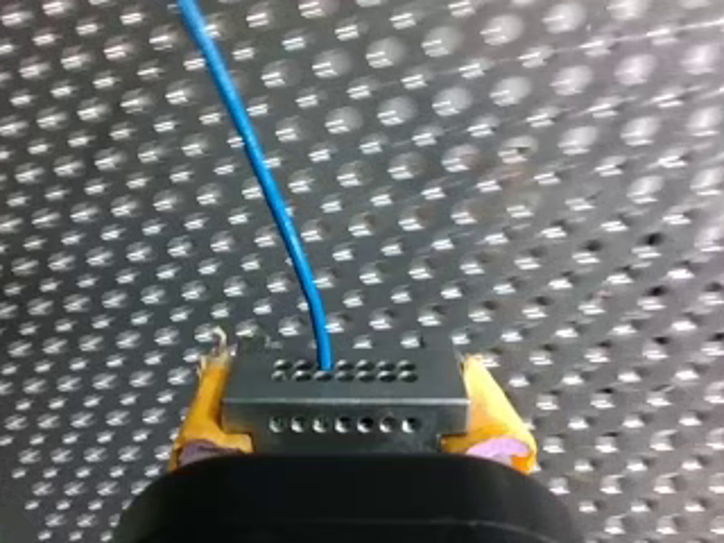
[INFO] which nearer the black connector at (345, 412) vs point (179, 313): the black connector at (345, 412)
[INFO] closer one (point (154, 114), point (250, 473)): point (250, 473)
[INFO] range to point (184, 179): 272 millimeters
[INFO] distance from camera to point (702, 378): 258 millimeters
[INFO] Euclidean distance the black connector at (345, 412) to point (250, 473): 32 millimeters
